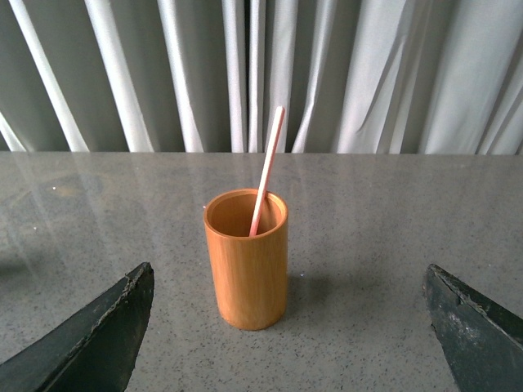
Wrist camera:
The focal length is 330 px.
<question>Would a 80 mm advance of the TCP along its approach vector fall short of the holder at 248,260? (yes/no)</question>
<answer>Yes.</answer>
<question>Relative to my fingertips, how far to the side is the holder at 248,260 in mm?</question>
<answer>left by 20</answer>
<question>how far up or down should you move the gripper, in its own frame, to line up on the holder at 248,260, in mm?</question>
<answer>down by 121</answer>
